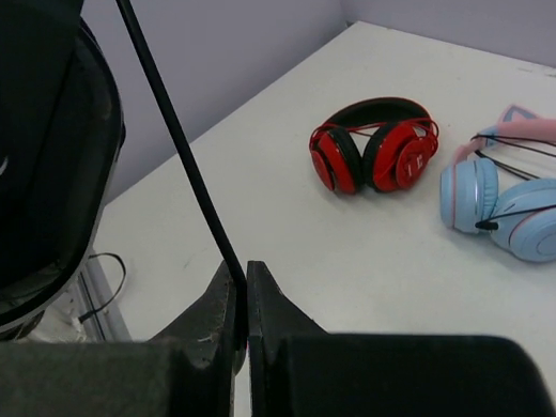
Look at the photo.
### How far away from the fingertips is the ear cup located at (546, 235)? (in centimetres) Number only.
36.7

